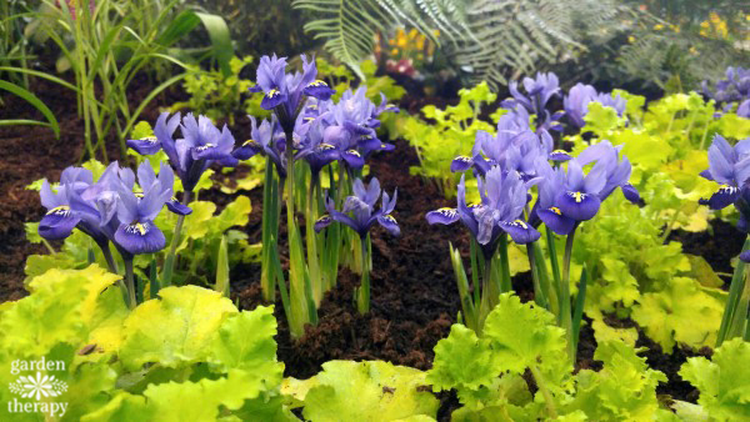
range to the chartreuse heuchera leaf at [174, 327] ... 43.8 centimeters.
